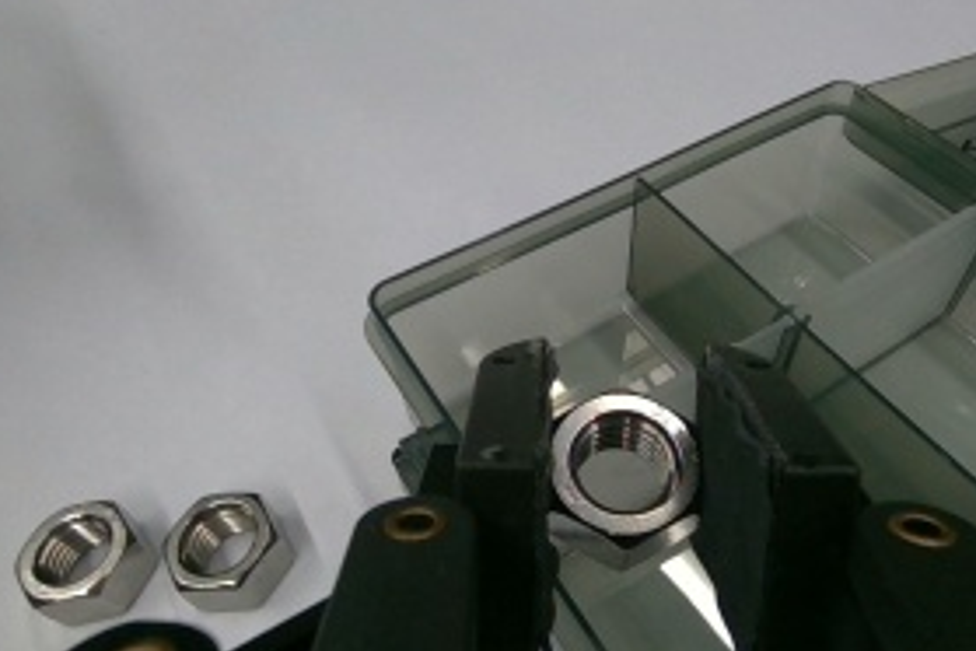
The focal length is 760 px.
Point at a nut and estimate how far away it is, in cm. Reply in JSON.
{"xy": [89, 565], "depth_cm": 15.3}
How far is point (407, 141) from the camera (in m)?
0.240
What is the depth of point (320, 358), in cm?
18.9
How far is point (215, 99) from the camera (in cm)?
26.0
